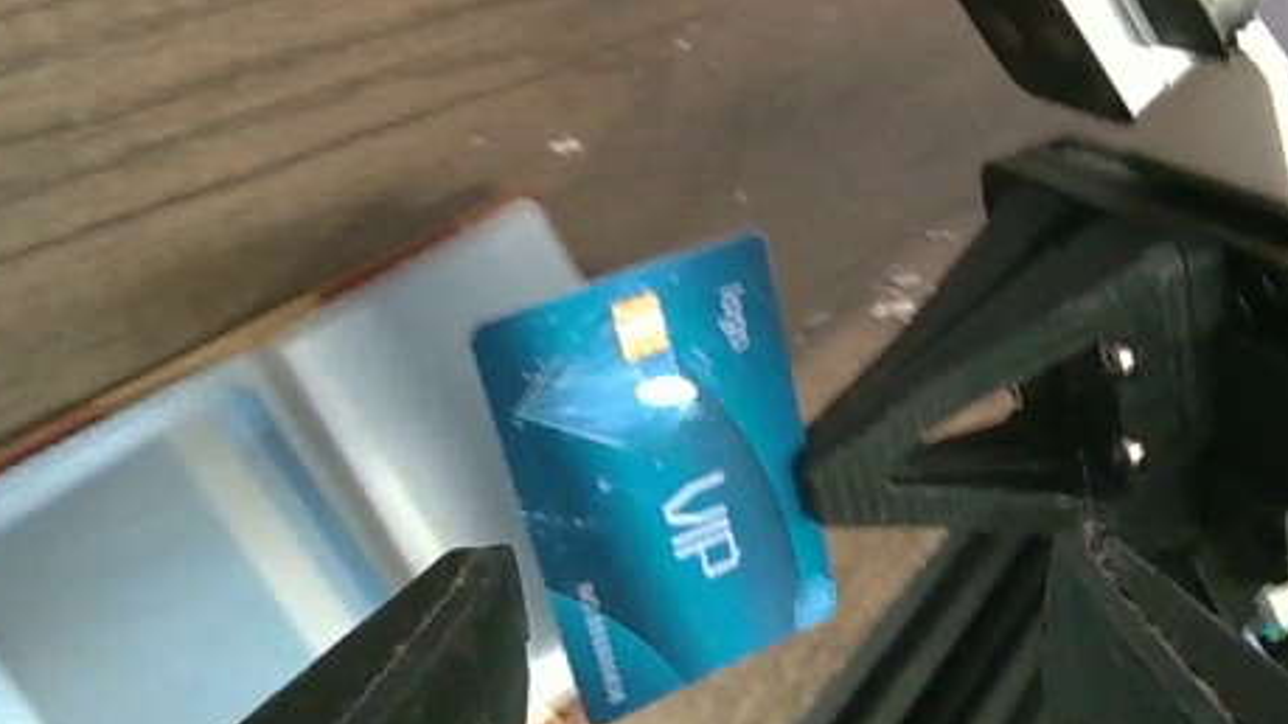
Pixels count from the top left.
open gripper how much for the blue card?
about 52 millimetres
Find the depth of the blue card.
about 186 millimetres
